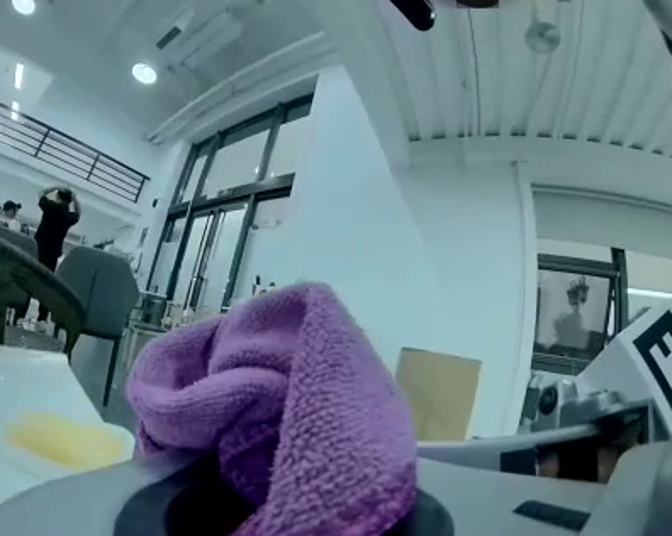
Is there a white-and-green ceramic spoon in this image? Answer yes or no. no
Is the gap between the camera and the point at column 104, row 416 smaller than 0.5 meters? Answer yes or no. no
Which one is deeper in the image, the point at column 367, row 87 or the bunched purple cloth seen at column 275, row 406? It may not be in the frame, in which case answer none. the point at column 367, row 87
